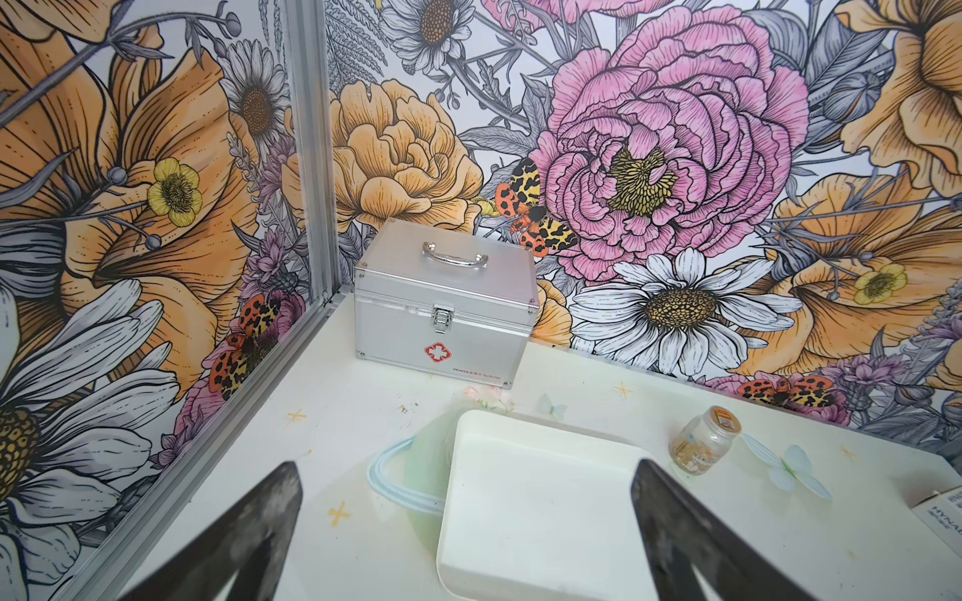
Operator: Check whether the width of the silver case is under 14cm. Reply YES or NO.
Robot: NO
